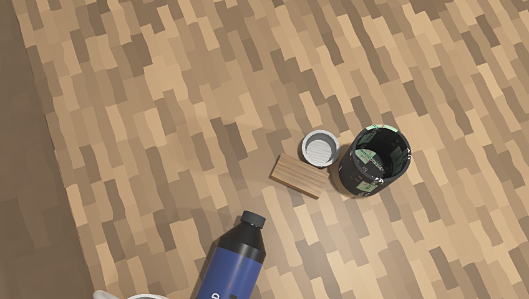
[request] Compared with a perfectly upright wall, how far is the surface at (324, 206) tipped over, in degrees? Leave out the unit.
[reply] 90
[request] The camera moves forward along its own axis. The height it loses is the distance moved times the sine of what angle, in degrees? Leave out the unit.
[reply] 75
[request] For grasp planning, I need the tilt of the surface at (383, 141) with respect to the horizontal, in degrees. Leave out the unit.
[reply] 90
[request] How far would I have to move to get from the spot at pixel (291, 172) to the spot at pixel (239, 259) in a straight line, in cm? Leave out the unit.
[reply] 14.1
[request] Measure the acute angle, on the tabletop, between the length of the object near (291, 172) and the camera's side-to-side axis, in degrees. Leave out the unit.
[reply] 25
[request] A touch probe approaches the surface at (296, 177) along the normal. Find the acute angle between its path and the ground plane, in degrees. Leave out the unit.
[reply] 90
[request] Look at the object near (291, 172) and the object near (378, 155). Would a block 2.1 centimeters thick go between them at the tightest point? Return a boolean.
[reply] false
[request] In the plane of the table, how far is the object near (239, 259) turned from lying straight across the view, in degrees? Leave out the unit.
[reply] 69
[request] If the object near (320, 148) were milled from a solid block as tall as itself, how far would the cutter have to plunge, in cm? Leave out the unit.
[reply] 2.0
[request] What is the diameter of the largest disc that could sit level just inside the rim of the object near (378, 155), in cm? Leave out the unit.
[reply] 6.2
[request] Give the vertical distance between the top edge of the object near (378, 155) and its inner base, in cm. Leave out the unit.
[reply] 9.6
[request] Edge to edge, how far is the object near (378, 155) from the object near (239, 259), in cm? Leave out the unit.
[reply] 11.6
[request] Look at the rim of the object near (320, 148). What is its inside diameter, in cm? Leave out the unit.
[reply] 4.2
